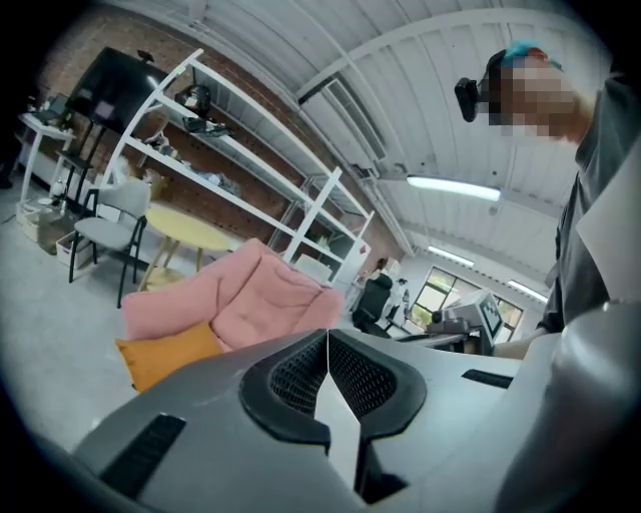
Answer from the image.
Depth estimate for pixel (434, 164), please. ~1.71 m
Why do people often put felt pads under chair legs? Felt pads help keep the chair legs from scratching the floor.
camera to pixel (245, 344) distance pls ~0.60 m
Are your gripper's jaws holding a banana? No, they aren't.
What's the z-distance of the strip light at (456, 187) from the camera? ~1.41 m
I need to know which is nearer the camera, pixel (413, 246) or pixel (378, 243). pixel (378, 243)
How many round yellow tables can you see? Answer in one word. One
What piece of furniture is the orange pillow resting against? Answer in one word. Sofa
